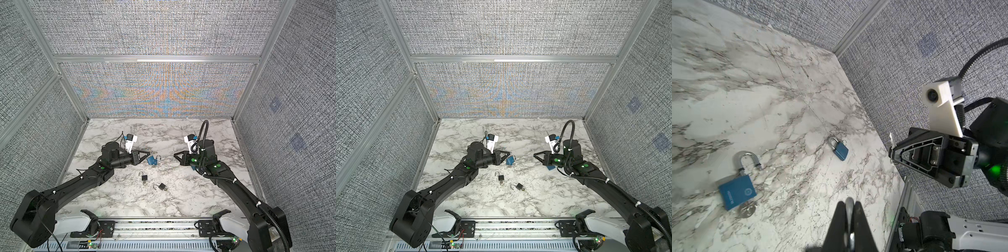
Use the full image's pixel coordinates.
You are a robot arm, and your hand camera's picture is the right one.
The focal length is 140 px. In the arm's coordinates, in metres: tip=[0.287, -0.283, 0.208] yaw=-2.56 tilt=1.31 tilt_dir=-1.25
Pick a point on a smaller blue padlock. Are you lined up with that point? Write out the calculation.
Smaller blue padlock: pixel (840, 150)
Where the gripper would land if it went straight down: (846, 210)
Gap right in the picture: about 0.155 m, ignoring height (the point only appears left of the landing spot because of the viewpoint)
Gap up in the picture: about 0.206 m
Picture right, in the arm's axes = (cos(yaw), sin(yaw)) = (cos(-2.56), sin(-2.56)) = (-0.836, -0.549)
Picture up, in the arm's axes = (-sin(yaw), cos(yaw)) = (0.549, -0.836)
Move = gap right * picture right + gap up * picture up = 0.155 * (-0.836, -0.549) + 0.206 * (0.549, -0.836) = (-0.016, -0.257) m
Goal = tip + move = (0.287, -0.283) + (-0.016, -0.257) = (0.271, -0.540) m
Distance to move = sqrt((-0.016)^2 + (-0.257)^2) = 0.257 m
Lined up (within 0.02 m)? 0.257 >= 0.02, so no
